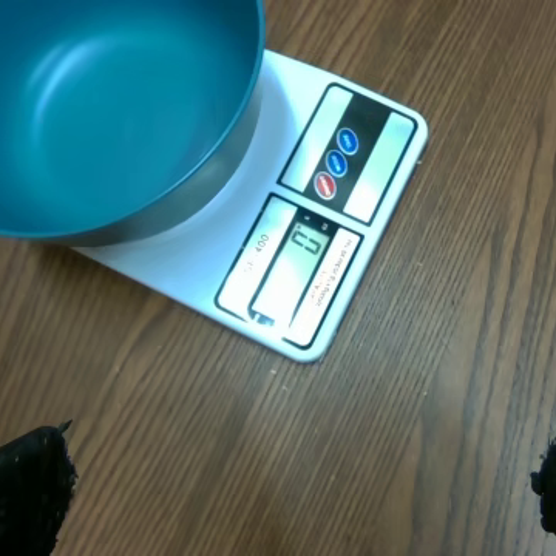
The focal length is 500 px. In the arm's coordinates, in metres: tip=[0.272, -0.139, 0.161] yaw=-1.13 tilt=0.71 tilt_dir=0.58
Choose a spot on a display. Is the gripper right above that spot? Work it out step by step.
Display: at (291, 264)
Where the gripper would land: (352, 423)
Error right in the image ≈ -0.031 m
Error up in the image ≈ 0.080 m
Image right, in the arm's axes = (cos(yaw), sin(yaw)) = (cos(-1.13), sin(-1.13)) = (0.427, -0.904)
Image up, in the arm's axes = (-sin(yaw), cos(yaw)) = (0.904, 0.427)
Move = error right * image right + error up * image up = -0.031 * (0.427, -0.904) + 0.080 * (0.904, 0.427) = (0.059, 0.062) m
Target = tip + move = (0.272, -0.139) + (0.059, 0.062) = (0.331, -0.077) m
Distance to move = sqrt(0.059^2 + 0.062^2) = 0.086 m
Lined up (within 0.02 m)? 0.086 >= 0.02, so no
